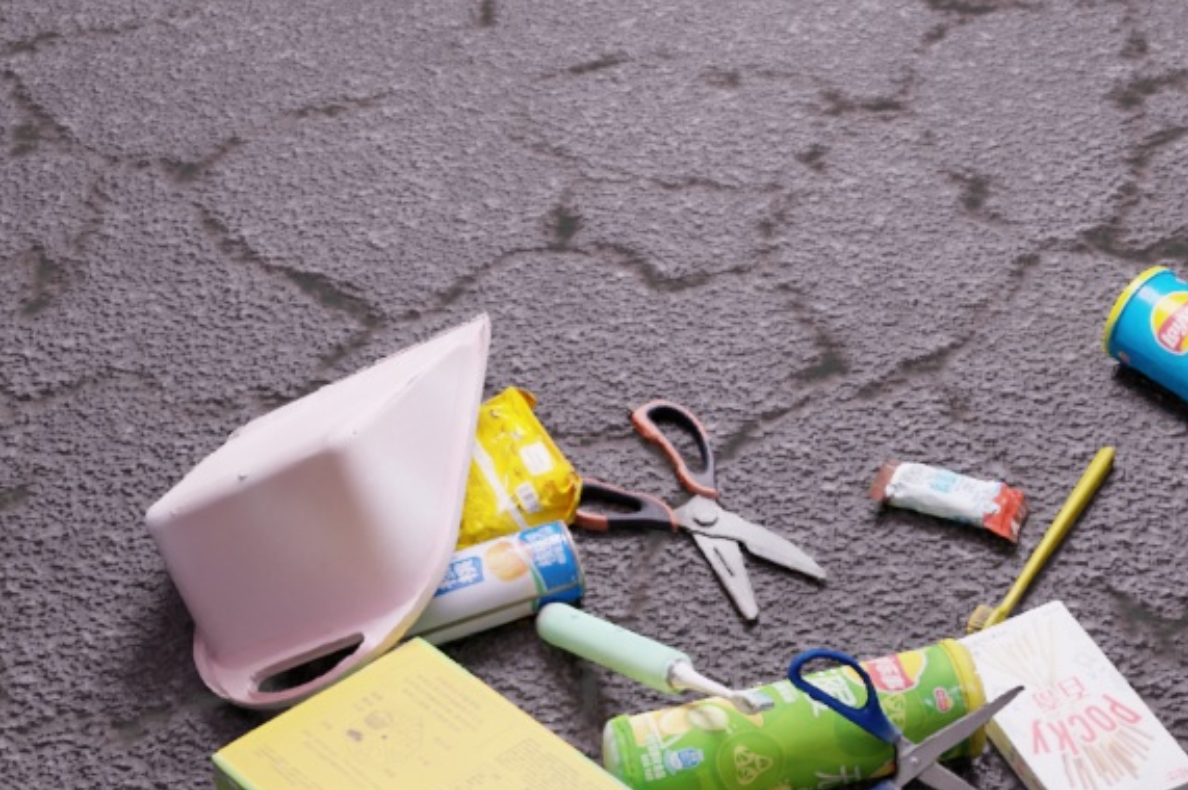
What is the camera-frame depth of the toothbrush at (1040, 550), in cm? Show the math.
Edges: (1114, 450), (974, 632)
Physical span across the view ~ 14.9 cm
Span in the image = sqrt((1114 - 974)**2 + (632 - 450)**2) = 230 px
Focal length ~ 1910 px
Distance from the camera = focal length * physical span / span in the image = 1910 * 14.9 / 230 = 123.7 cm
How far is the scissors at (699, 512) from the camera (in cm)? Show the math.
Edges: (582, 481), (824, 578)
Physical span across the view ~ 17.6 cm
Span in the image = sqrt((824 - 582)**2 + (578 - 481)**2) = 261 px
Distance from the camera = focal length * physical span / span in the image = 1910 * 17.6 / 261 = 128.8 cm
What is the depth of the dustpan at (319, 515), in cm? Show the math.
Edges: (145, 523), (487, 362)
Physical span across the view ~ 24.7 cm
Span in the image = sqrt((487 - 145)**2 + (523 - 362)**2) = 378 px
Distance from the camera = focal length * physical span / span in the image = 1910 * 24.7 / 378 = 124.8 cm
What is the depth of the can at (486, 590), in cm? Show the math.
Edges: (409, 633), (584, 579)
Physical span across the view ~ 11.7 cm
Span in the image = sqrt((584 - 409)**2 + (633 - 579)**2) = 183 px
Distance from the camera = focal length * physical span / span in the image = 1910 * 11.7 / 183 = 122.1 cm
